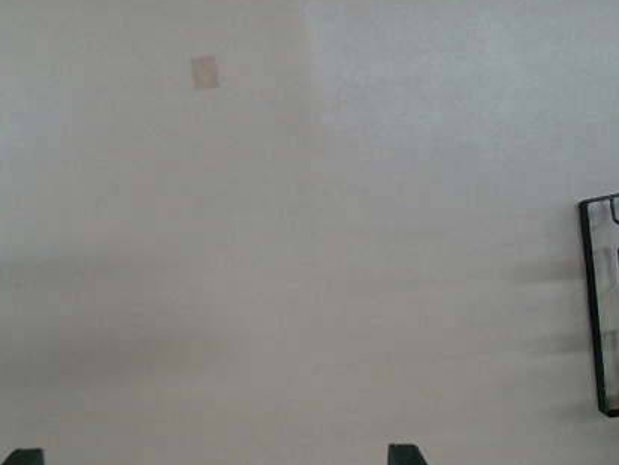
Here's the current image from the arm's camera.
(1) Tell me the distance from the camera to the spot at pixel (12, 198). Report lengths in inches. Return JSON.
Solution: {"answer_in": 21.1}
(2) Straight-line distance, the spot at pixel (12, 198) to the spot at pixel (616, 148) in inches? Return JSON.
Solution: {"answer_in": 23.2}
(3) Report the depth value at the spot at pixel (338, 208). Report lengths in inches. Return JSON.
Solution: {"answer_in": 22.4}
